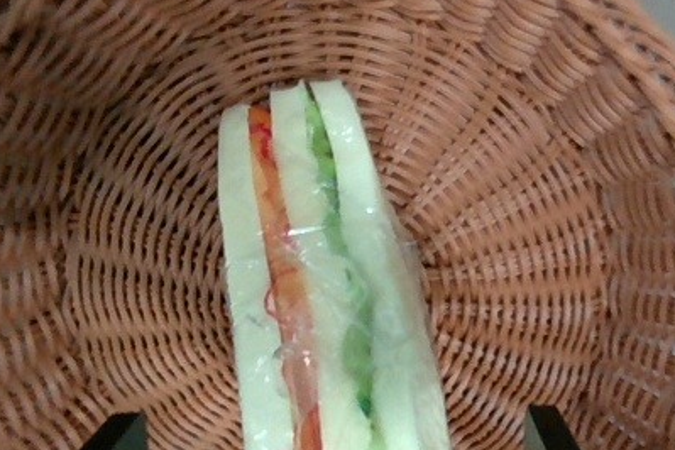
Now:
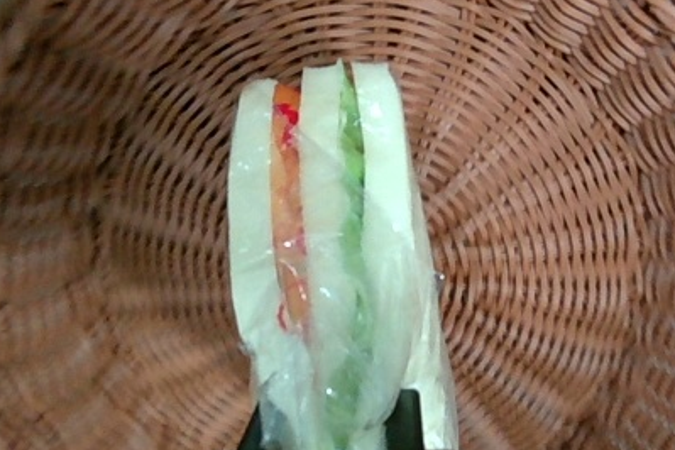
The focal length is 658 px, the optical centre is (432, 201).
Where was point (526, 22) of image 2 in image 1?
[477, 44]
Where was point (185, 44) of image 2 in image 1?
[139, 79]
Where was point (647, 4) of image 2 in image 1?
[588, 25]
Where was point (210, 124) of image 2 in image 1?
[169, 154]
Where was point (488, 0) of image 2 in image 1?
[437, 23]
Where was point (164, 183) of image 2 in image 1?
[127, 217]
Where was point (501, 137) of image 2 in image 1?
[456, 159]
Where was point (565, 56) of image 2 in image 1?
[518, 76]
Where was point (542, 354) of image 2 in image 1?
[509, 370]
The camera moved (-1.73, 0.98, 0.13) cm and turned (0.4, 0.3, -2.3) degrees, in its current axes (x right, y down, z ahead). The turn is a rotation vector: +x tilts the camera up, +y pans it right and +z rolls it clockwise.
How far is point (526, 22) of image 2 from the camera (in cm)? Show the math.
Same point in image 1: (477, 44)
Lens distortion: small
With the camera's turn undone = (477, 44) rotated by (-0.4, -0.3, 2.3) degrees = (480, 51)
Parallax in x = 480 - 526 = -46 px
Pixels from centre = 480 - 432 = 48 px
Depth = (focal length * move right - pixels from centre * move ahead) / parallax = (658 * (-1.73) - 48 * 0.13) / (-46) = (-1138.34 - 6.24) / (-46) = -1144.58 / (-46) = 24.9 cm
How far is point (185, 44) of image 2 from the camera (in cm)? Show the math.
Same point in image 1: (139, 79)
Lens distortion: small
With the camera's turn undone = (139, 79) rotated by (-0.4, -0.3, 2.3) degrees = (140, 72)
Parallax in x = 140 - 185 = -45 px
Pixels from centre = 140 - 432 = -292 px
Depth = (focal length * move right - pixels from centre * move ahead) / parallax = (658 * (-1.73) - (-292) * 0.13) / (-45) = (-1138.34 - (-37.96)) / (-45) = -1100.38 / (-45) = 24.5 cm
